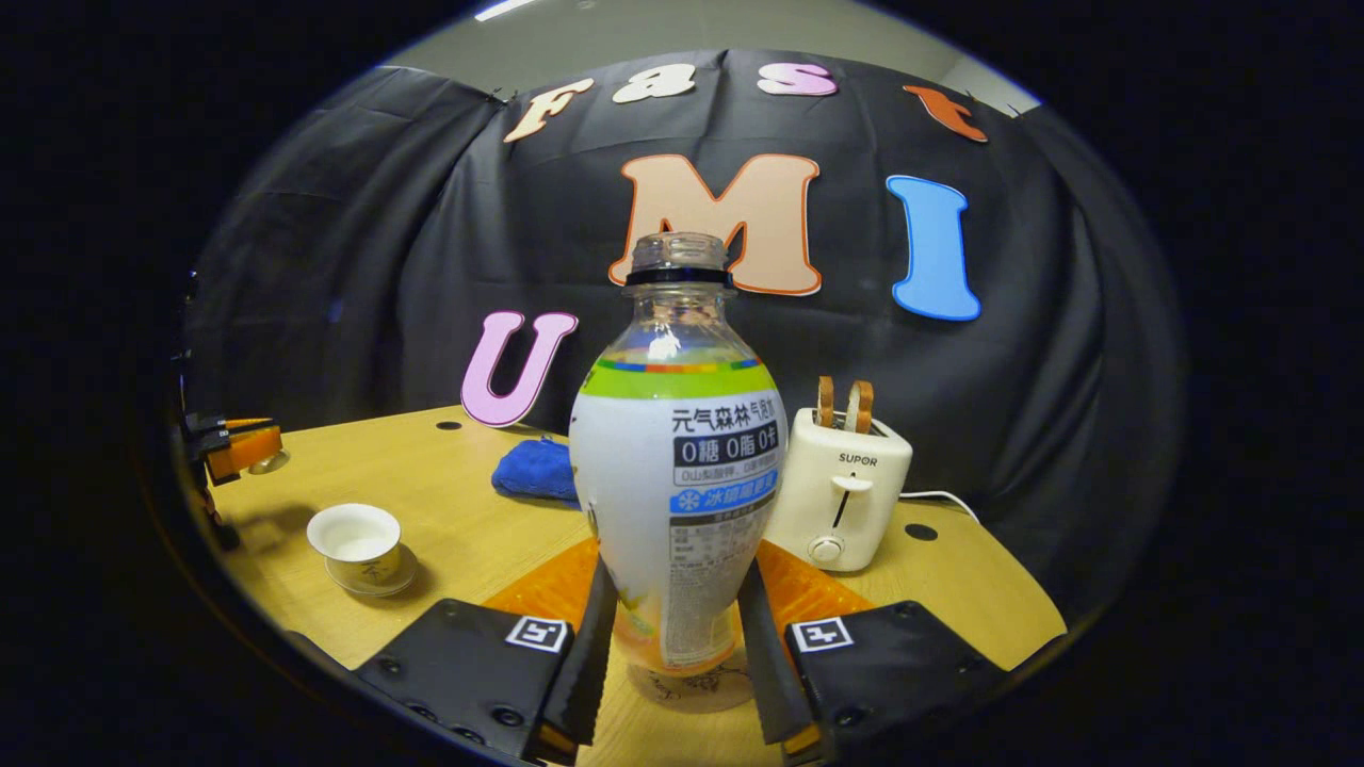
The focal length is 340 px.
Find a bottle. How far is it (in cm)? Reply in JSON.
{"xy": [679, 413], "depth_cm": 7.7}
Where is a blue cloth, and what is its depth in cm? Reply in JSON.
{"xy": [533, 472], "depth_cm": 39.6}
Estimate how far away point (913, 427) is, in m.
0.553
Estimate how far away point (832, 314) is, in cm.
58.4
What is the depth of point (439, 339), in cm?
82.1
